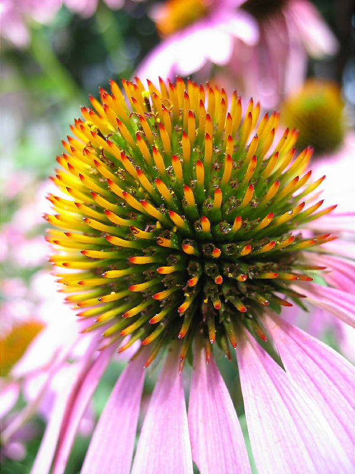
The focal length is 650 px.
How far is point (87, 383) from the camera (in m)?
0.087
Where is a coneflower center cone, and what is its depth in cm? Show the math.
Location: (180, 215)
Edges: (149, 83), (209, 355)
Size in the image = sqrt((209 - 149)**2 + (355 - 83)**2) = 279 px
True size ~ 3.5 cm
Depth = focal length * true size / size in the image = 650 * 3.5 / 279 = 8.2 cm
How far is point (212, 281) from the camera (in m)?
0.080
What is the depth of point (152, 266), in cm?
8.0
